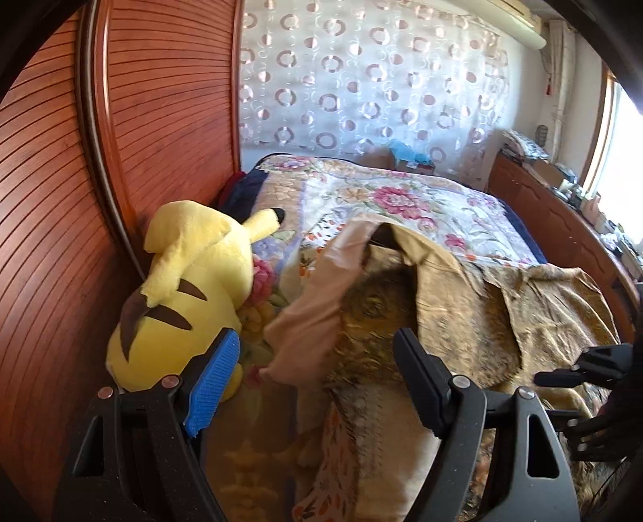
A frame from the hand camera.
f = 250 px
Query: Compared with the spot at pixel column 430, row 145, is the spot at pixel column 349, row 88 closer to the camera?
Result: Yes.
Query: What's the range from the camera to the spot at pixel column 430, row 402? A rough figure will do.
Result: Roughly 7 cm.
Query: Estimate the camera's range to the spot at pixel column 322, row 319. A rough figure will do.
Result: Roughly 20 cm.
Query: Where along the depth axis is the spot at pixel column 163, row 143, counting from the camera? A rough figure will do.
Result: Roughly 43 cm.
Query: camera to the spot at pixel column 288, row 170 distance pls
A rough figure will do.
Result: Roughly 102 cm.
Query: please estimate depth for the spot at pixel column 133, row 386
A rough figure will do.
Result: Roughly 25 cm.
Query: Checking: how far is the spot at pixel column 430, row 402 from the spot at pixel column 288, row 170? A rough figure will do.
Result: Roughly 107 cm.
